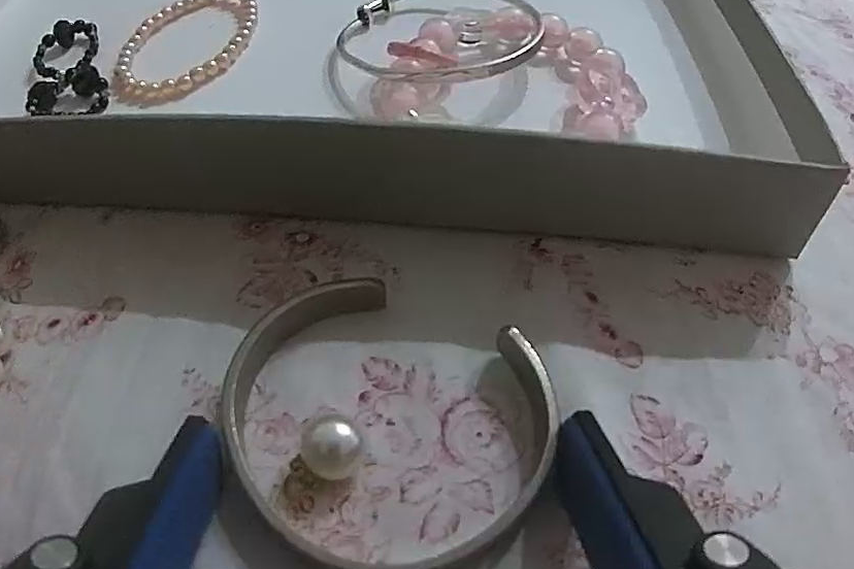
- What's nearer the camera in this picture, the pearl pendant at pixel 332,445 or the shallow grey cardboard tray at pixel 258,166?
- the pearl pendant
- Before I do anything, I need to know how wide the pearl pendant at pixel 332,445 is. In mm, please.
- 12 mm
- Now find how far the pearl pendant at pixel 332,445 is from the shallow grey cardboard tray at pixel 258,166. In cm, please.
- 7 cm
